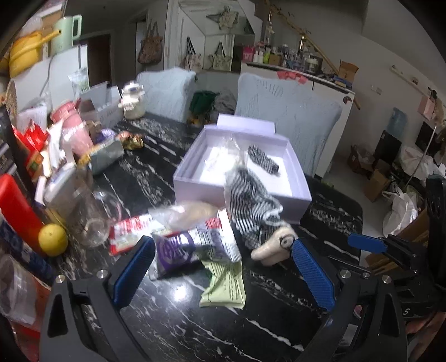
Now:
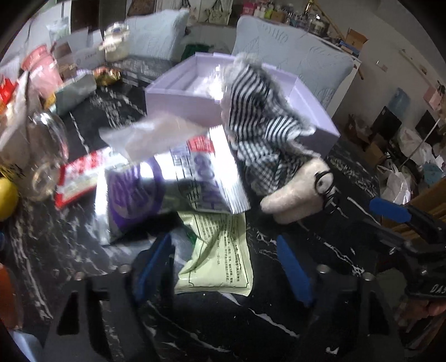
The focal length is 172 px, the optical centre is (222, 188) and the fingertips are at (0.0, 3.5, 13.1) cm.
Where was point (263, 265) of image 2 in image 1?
[253, 290]
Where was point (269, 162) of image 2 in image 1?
[254, 231]
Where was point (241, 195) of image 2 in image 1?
[237, 251]
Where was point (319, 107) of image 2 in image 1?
[302, 173]
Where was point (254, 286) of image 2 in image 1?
[247, 303]
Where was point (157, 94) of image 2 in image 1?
[181, 181]
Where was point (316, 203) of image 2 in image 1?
[284, 253]
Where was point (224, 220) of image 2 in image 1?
[228, 264]
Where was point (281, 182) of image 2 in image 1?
[262, 241]
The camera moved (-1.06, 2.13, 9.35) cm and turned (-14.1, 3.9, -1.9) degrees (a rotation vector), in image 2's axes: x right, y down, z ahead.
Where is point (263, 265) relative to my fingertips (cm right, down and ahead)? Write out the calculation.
Same point in image 1: (253, 290)
Lens distortion: too large to triangulate
Depth by eye ≈ 12.8 cm
Right of the camera ≈ 3.4 cm
Down from the camera ≈ 6.3 cm
Offset = (right, down, depth) - fingertips = (3.4, 6.3, 12.8) - (0.0, 3.5, 13.1) = (3.4, 2.8, -0.3) cm
Between the fingers? no
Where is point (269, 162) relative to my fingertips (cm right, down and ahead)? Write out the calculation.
Same point in image 1: (254, 231)
Lens distortion: small
With the camera's turn undone = (254, 231) rotated by (14.1, -3.9, 1.9) degrees = (240, 188)
Shift in x = 240 - 269 = -29 px
Pixels from centre = 240 - 222 = 18 px
Depth = (focal length · move right - pixels from centre · move ahead) / shift = (172 · (-1.06) - 18 · 9.35) / (-29) = (-182.32 - 168.3) / (-29) = -350.62 / (-29) = 12.1 cm
Right of the camera ≈ 3.5 cm
Down from the camera ≈ -1.9 cm
Offset = (right, down, depth) - fingertips = (3.5, -1.9, 12.1) - (0.0, 3.5, 13.1) = (3.5, -5.4, -1.0) cm
Between the fingers? no
